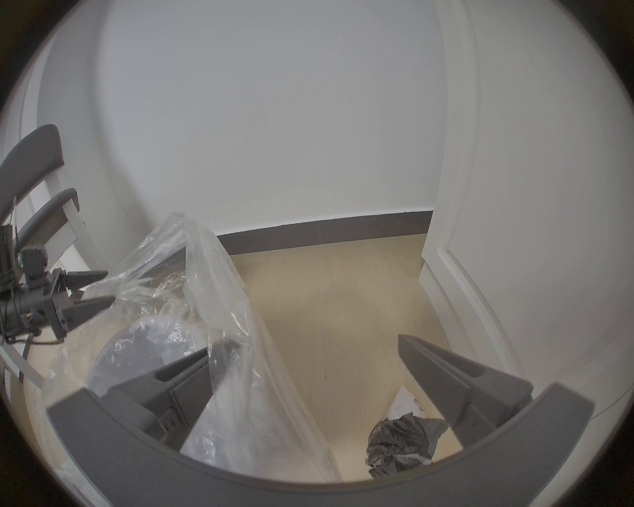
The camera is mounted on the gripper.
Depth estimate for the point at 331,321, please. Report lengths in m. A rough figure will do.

Approximately 0.36 meters

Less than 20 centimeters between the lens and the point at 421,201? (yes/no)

No

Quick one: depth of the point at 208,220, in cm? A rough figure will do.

Approximately 53 centimeters

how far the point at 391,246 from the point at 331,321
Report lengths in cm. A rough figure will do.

Approximately 33 centimeters

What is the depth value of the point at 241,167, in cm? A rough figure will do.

Approximately 42 centimeters

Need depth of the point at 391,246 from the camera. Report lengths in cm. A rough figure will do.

Approximately 54 centimeters

